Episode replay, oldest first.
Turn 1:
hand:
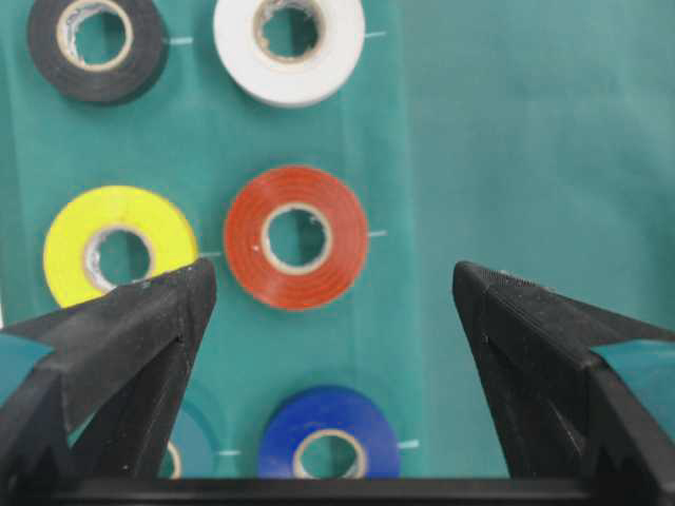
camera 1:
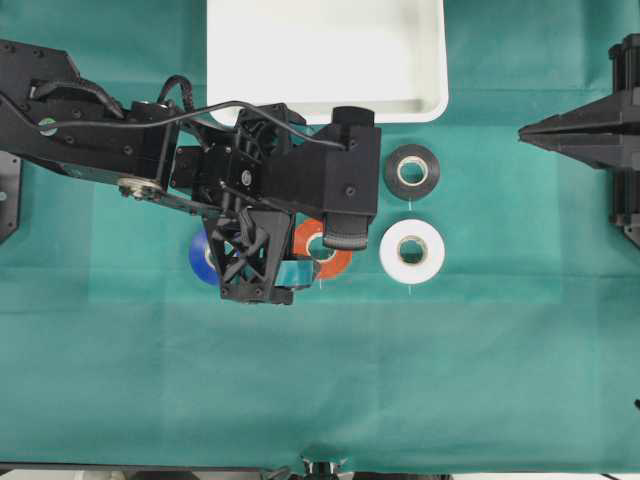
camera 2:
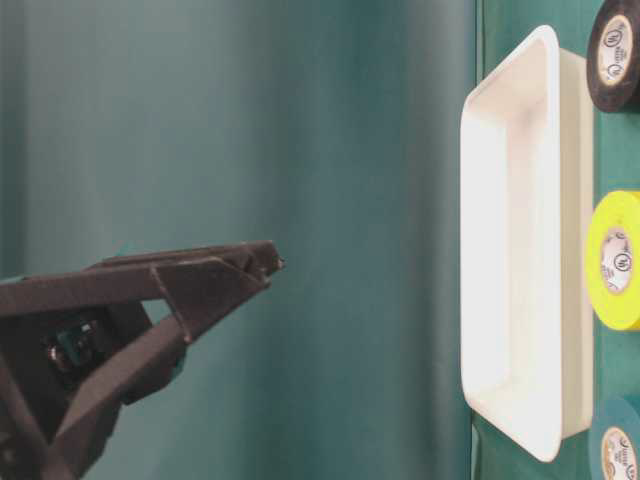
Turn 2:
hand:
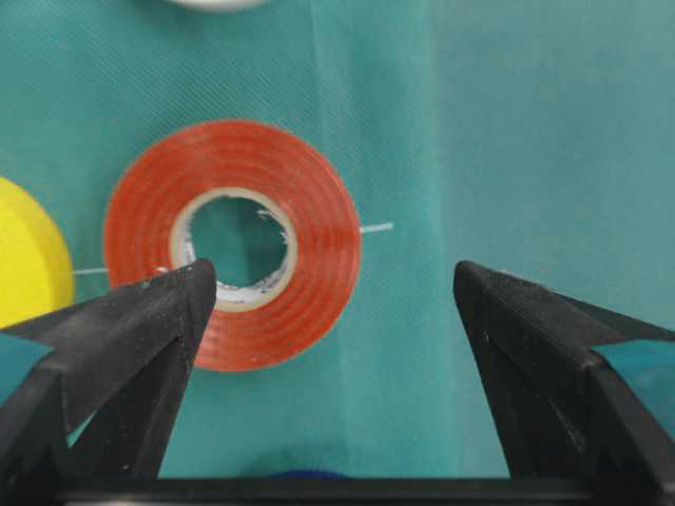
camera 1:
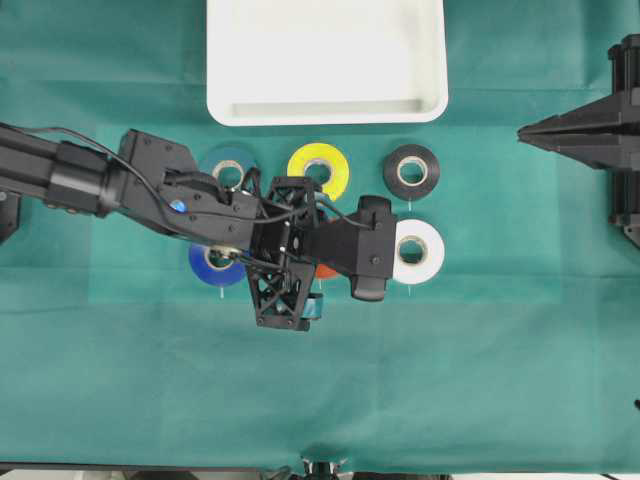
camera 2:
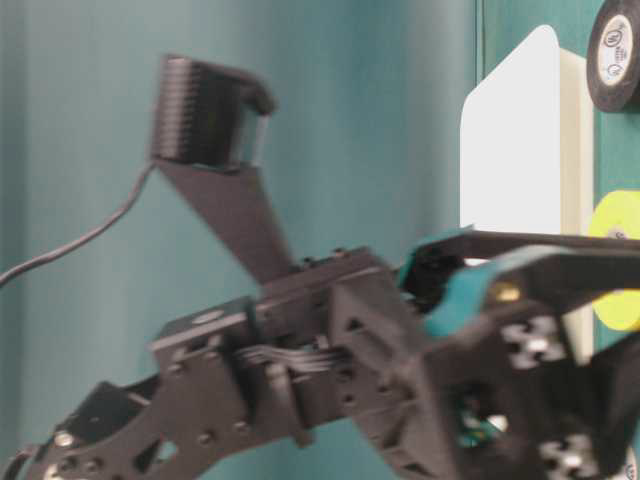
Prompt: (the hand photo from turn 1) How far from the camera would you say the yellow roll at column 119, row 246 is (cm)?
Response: Approximately 36.6 centimetres.

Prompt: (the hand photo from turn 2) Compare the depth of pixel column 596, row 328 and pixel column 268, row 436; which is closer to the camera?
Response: Pixel column 596, row 328 is nearer.

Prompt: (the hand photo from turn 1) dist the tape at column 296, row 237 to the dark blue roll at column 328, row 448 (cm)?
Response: Just about 11.9 centimetres.

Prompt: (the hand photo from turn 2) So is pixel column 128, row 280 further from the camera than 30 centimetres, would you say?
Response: No.

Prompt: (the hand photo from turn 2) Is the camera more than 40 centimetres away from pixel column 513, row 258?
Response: No.

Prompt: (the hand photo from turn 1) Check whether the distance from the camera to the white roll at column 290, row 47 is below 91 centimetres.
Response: Yes.

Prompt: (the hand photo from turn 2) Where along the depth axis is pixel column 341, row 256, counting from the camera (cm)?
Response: I'd estimate 20.0 centimetres.

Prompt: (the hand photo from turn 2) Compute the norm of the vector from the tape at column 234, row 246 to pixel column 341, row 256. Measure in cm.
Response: They're about 3.9 centimetres apart.

